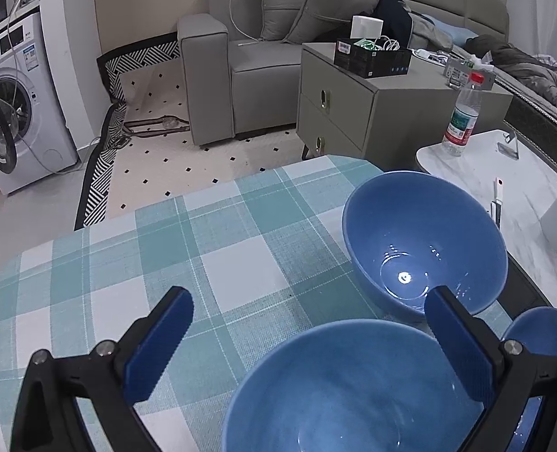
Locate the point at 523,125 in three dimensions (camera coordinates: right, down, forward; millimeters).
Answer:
(1260, -507, 938)

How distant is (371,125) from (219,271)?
0.511m

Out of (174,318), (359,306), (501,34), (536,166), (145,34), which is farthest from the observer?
(501,34)

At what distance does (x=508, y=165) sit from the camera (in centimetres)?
59.6

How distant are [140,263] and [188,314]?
9.30 inches

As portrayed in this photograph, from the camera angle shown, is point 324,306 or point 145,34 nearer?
point 324,306

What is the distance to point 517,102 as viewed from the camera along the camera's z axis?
3.000 ft

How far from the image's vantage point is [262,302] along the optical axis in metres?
0.278

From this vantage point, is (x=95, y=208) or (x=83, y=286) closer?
(x=83, y=286)

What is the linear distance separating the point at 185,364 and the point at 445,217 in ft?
1.032

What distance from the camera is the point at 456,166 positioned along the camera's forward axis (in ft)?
1.867

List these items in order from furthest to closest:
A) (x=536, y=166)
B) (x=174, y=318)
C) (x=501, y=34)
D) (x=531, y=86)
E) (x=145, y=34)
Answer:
(x=501, y=34) → (x=145, y=34) → (x=531, y=86) → (x=536, y=166) → (x=174, y=318)

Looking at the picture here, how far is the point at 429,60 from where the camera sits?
2.543 ft

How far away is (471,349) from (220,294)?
252mm

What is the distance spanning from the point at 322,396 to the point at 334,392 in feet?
0.035

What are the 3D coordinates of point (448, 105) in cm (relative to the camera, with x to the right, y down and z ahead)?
(47.6, -34.0, 62.1)

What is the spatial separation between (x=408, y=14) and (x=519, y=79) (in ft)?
2.552

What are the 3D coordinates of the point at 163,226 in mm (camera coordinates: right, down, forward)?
(-151, 3, 339)

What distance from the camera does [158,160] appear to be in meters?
1.168

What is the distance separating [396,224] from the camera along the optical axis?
28.9 centimetres

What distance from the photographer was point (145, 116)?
144.0 cm

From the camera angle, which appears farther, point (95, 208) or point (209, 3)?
point (209, 3)

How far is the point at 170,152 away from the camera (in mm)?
1200
